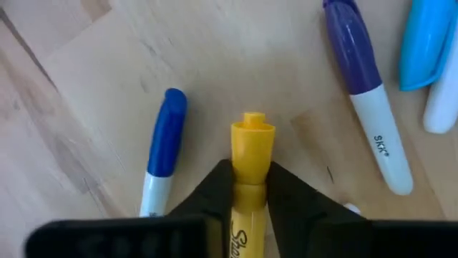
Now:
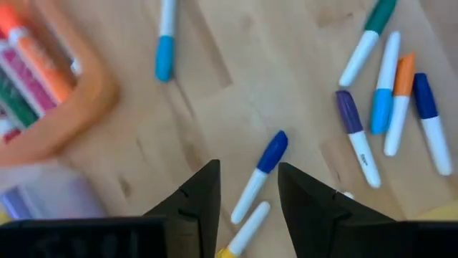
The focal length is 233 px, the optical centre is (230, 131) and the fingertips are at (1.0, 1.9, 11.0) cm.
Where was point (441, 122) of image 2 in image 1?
out of view
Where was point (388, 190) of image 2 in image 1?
[427, 197]
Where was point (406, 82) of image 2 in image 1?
out of view
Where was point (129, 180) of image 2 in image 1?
out of view
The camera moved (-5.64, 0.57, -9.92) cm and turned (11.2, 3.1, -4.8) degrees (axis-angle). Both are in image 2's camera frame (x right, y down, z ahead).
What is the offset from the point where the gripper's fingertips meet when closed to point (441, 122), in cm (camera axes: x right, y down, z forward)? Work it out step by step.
Same point in image 1: out of view, so can't triangulate
Depth by eye ≈ 20.1 cm
Right of the camera ≈ 18.4 cm
Down from the camera ≈ -0.7 cm
From the fingertips = (right, down, depth) - fingertips = (18.4, -0.7, 20.1) - (1.0, 1.9, 11.0) = (17.4, -2.6, 9.1) cm
Would the fingertips close on that exact spot? no
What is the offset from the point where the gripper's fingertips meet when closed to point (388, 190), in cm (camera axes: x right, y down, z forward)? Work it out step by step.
Same point in image 1: (427, 197)
Lens distortion: small
With the camera's turn undone = (427, 197) rotated by (-11.2, -3.1, 4.8) degrees = (413, 263)
Shift in y = 263 - 190 = 73 px
Pixels from centre = 263 - 131 = 132 px
Depth = (focal length * move down - pixels from centre * move ahead) / shift = (233 * 0.57 - 132 * (-9.92)) / 73 = (132.81 - (-1309.44)) / 73 = 1442.25 / 73 = 19.8 cm
Right of the camera ≈ 13.6 cm
Down from the camera ≈ 5.1 cm
From the fingertips = (right, down, depth) - fingertips = (13.6, 5.1, 19.8) - (1.0, 1.9, 11.0) = (12.6, 3.2, 8.8) cm
Would the fingertips close on that exact spot? no
